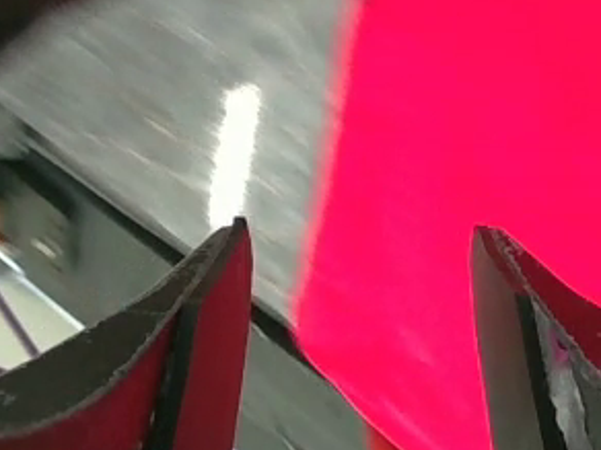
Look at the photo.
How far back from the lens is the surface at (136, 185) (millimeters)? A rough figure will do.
427

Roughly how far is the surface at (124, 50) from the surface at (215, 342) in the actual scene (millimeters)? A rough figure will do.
285

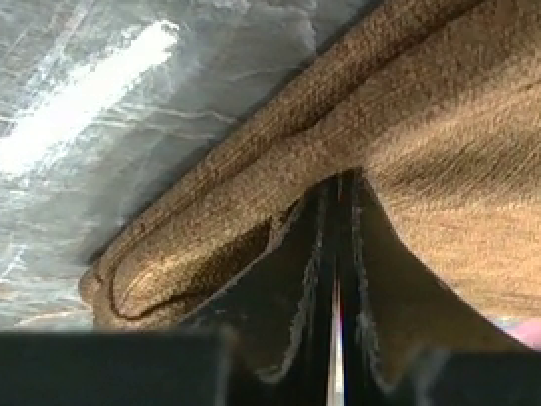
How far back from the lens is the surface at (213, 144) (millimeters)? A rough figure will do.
135

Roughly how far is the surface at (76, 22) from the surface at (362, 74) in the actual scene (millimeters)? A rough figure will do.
41

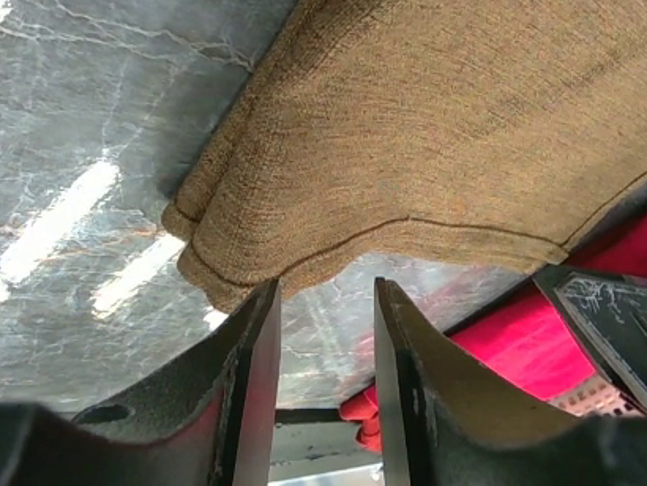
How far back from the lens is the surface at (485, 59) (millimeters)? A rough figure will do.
173

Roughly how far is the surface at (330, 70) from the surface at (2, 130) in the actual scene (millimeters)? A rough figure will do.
76

